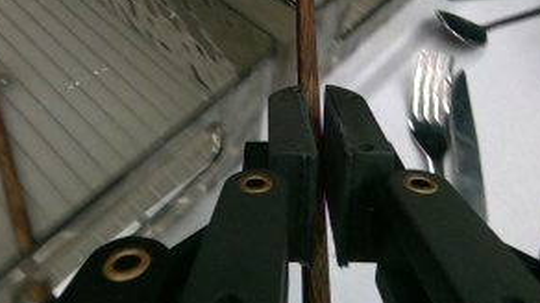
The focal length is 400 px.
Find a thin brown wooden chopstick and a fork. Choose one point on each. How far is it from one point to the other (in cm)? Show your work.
Thin brown wooden chopstick: pixel (313, 298), depth ≈ 7.8 cm
Fork: pixel (428, 115), depth ≈ 23.5 cm
Gap across the image ≈ 8.6 cm
Depth gap = 23.5 − 7.8 = 15.7 cm
Straight-line distance = √(gap across the image² + depth gap²) = √(8.6² + 15.7²) = 17.9 cm
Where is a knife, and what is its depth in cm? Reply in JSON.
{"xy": [463, 174], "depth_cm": 21.3}
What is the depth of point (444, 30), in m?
0.284
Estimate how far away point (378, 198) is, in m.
0.075
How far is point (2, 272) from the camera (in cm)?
10.2
